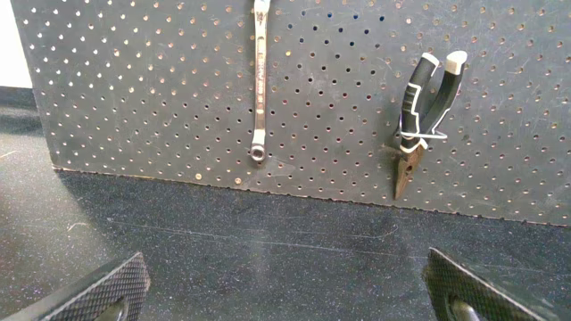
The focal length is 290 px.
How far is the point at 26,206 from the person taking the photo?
13.02 inches

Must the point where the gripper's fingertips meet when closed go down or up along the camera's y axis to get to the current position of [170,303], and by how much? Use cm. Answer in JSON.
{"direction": "down", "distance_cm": 8.3}

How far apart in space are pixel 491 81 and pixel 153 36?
360mm

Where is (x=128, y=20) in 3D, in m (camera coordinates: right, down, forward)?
(-0.165, -0.153, 0.313)

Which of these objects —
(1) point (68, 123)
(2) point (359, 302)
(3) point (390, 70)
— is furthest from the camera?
(1) point (68, 123)

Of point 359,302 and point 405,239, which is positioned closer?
point 359,302

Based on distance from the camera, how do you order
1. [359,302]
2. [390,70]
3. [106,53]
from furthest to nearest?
[106,53] > [390,70] > [359,302]

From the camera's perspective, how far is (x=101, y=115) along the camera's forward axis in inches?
14.18

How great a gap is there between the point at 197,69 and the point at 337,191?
21.9 centimetres

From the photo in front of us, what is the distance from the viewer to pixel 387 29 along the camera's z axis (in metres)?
0.286

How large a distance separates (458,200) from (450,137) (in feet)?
0.266

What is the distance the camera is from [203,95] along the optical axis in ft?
1.097

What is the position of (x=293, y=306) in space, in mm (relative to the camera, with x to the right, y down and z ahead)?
(12, 122, 242)

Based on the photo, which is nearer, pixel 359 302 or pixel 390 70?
pixel 359 302

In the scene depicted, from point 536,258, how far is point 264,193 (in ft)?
0.984

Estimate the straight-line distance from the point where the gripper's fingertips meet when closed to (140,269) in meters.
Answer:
0.047

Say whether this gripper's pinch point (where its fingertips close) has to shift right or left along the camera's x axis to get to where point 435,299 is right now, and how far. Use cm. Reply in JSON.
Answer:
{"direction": "right", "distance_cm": 4.8}

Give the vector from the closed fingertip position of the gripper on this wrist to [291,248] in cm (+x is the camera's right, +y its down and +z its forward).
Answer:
(1.2, 5.3, 19.9)

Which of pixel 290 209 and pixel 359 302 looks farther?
pixel 290 209

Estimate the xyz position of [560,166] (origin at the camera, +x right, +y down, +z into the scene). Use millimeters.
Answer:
(307, 5, 313)

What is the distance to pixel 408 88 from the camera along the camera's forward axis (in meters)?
0.265

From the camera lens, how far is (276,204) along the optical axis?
13.92 inches

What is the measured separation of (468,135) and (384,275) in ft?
0.587

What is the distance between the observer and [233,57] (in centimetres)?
31.4

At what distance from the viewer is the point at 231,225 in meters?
0.321

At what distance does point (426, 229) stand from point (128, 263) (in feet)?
1.050

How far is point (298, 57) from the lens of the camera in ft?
1.003
